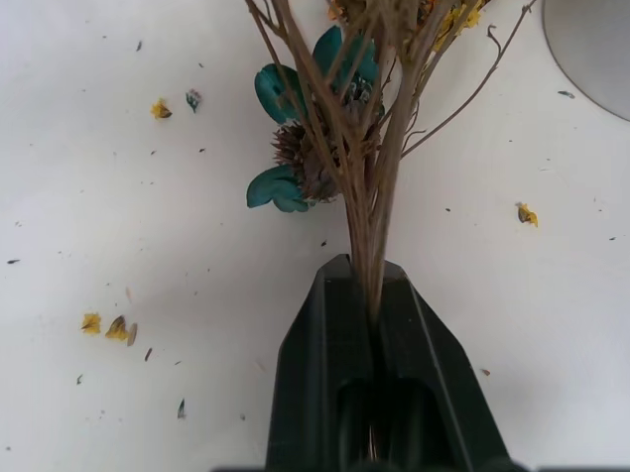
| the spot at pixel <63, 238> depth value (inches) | 4.5 |
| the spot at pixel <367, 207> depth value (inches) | 3.4 |
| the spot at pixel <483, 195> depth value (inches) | 5.0 |
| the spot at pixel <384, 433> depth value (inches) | 2.7 |
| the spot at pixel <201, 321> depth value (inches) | 4.4 |
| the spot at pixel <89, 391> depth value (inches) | 4.2 |
